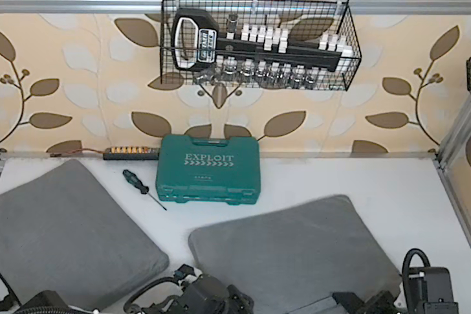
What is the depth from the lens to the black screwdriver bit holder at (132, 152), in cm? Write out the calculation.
Physical size ≈ 14.2 cm
Edge pixels: (105, 152), (160, 152)
Size in pixels = 160 - 105 = 55 px
Focal length ≈ 480 px
Depth = focal length × physical size / size in pixels = 480 × 14.2 / 55 = 123.9 cm
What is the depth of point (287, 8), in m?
0.929
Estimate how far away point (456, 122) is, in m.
1.181
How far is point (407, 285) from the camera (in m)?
0.729
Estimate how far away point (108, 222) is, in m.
1.077
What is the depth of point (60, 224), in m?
1.064
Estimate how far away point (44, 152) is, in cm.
127.5
